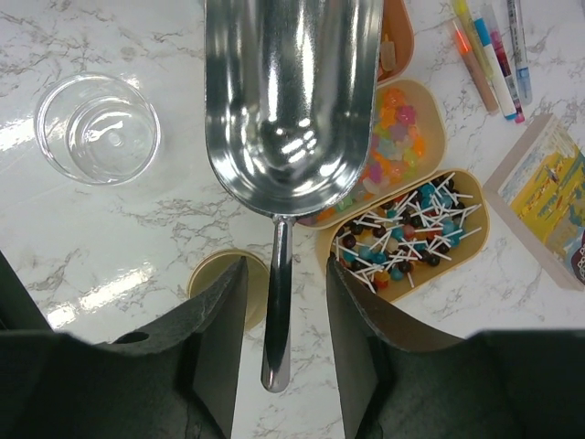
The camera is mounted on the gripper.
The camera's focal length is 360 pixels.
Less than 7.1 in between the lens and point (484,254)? no
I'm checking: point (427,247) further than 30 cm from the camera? yes
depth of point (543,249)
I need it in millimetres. 442 mm
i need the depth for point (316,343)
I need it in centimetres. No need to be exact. 39 cm
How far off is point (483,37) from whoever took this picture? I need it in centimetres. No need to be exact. 40 cm
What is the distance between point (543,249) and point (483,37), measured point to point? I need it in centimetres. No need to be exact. 27 cm
